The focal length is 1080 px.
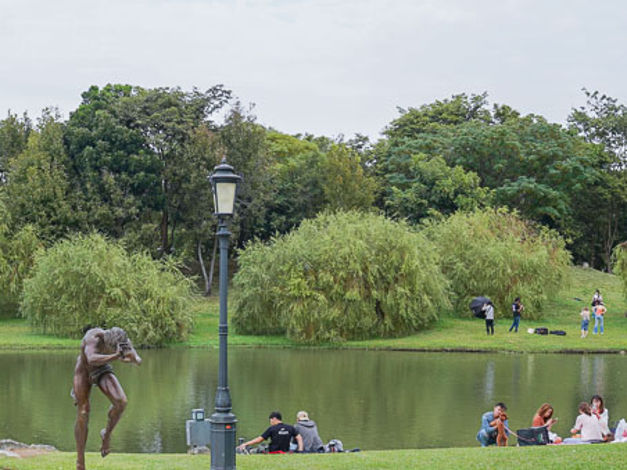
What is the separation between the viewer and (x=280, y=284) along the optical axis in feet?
152

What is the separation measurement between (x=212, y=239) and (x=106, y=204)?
26.0ft

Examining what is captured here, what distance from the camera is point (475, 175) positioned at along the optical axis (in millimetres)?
62683

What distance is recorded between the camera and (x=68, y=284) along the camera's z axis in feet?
147

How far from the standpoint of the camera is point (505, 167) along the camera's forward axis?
222 feet

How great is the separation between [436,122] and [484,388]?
155 ft

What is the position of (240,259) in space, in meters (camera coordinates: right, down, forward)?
(-3.27, 1.12, 48.29)

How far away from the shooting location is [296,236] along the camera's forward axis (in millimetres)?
47824

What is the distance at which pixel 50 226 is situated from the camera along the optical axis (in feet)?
173

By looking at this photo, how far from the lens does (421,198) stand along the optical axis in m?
62.5

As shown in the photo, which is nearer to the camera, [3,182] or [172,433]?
[172,433]

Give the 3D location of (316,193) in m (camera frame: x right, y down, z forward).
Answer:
(0.17, -2.37, 62.00)

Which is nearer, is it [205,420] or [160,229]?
[205,420]

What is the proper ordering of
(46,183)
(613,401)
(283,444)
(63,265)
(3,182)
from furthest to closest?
(3,182) > (46,183) > (63,265) > (613,401) > (283,444)

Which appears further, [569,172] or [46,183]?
[569,172]

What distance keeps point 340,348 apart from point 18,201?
63.7ft

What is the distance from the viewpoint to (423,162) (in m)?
64.1

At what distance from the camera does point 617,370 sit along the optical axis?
114ft

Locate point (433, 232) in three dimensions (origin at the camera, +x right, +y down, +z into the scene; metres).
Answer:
(5.76, -0.13, 52.70)

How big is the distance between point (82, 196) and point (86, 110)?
5.50 meters

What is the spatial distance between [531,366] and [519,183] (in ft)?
97.9

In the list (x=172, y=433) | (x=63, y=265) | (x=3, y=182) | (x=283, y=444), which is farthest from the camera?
(x=3, y=182)

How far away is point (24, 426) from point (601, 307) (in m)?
30.4
